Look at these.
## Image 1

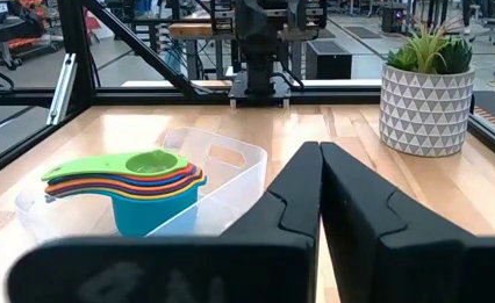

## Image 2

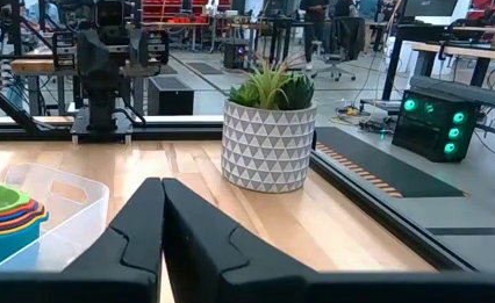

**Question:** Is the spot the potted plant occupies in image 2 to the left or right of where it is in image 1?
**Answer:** left

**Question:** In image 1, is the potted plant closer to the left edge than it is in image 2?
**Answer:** no

